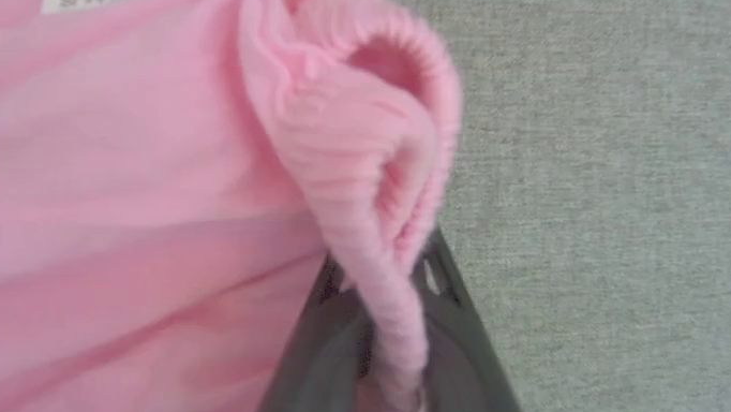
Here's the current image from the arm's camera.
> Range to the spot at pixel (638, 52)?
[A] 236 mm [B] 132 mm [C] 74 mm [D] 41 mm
[B] 132 mm
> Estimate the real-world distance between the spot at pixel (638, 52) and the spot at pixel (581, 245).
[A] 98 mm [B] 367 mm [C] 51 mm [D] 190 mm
[C] 51 mm
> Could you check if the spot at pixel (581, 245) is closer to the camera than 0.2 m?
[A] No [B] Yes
[B] Yes
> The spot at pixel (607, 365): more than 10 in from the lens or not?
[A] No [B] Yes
[A] No
